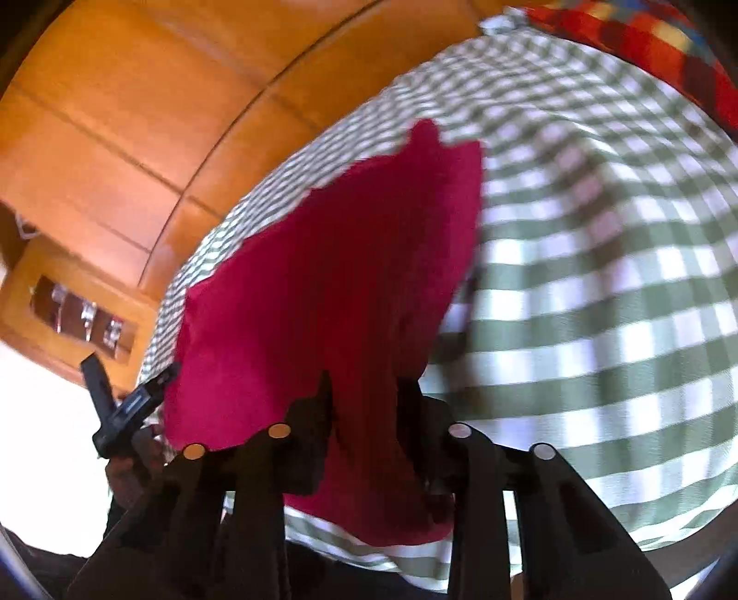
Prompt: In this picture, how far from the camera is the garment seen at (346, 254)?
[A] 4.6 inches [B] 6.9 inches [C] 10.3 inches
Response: B

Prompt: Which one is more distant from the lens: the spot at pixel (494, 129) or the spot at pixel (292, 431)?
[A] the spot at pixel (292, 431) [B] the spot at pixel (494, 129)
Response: B

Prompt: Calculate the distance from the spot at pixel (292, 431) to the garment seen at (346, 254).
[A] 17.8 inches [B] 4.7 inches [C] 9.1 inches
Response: B

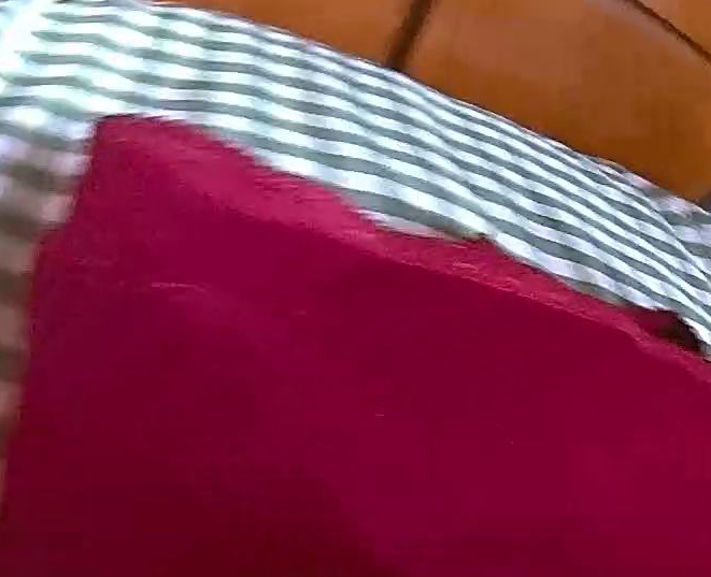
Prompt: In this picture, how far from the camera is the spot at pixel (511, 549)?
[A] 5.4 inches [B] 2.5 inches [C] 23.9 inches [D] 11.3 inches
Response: A

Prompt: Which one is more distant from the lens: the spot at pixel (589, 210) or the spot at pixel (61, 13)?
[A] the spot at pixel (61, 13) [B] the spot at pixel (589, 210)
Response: B

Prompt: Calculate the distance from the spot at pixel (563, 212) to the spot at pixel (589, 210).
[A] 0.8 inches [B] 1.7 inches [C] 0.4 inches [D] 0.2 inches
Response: B

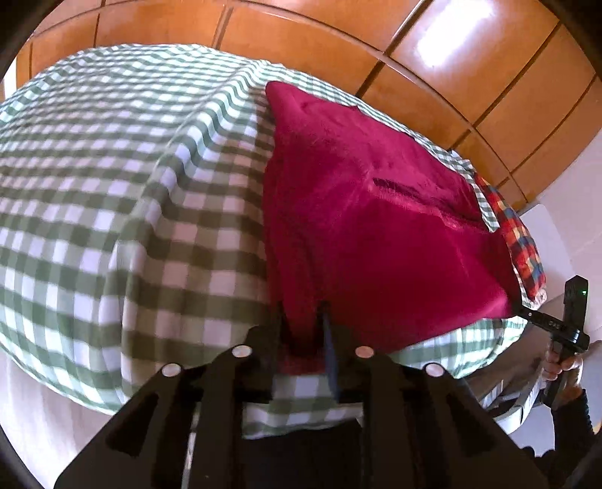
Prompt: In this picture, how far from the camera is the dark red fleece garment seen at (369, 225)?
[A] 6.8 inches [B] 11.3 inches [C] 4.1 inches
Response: A

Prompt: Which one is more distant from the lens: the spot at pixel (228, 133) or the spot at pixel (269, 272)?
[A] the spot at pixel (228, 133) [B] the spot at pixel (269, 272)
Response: A

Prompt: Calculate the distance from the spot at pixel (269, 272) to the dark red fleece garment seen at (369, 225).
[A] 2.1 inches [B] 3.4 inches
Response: B

